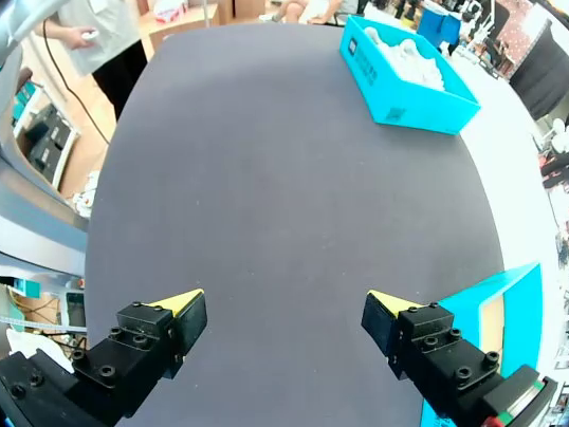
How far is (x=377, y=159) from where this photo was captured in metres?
0.425

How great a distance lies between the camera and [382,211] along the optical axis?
1.259ft

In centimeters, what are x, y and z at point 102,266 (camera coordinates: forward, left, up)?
(31.0, 34.8, -10.2)

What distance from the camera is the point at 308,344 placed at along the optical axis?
30.0 centimetres

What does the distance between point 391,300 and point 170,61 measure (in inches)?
31.45

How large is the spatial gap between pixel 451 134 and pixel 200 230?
2.260 feet

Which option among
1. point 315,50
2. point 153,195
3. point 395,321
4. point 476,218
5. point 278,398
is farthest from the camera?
point 315,50

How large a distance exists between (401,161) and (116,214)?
1.972ft

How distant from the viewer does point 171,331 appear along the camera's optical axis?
0.232 ft

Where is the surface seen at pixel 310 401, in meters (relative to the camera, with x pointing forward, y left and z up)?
(0.264, -0.041, -0.304)

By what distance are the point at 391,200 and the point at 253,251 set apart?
0.274 metres

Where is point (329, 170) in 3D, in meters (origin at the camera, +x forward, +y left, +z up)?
(0.406, -0.084, 0.080)

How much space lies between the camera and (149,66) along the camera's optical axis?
0.517m

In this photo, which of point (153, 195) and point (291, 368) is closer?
point (291, 368)

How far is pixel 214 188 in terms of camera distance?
1.243 feet

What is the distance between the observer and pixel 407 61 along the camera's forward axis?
0.471 meters

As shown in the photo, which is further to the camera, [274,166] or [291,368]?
[274,166]

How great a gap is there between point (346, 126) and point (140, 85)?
601 mm

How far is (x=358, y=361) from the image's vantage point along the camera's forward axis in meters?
0.291

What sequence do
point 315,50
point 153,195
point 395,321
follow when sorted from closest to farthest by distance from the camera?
point 395,321
point 153,195
point 315,50

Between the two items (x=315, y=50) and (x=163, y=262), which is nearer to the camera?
(x=163, y=262)

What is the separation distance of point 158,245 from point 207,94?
36.9 centimetres

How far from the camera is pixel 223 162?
15.69 inches
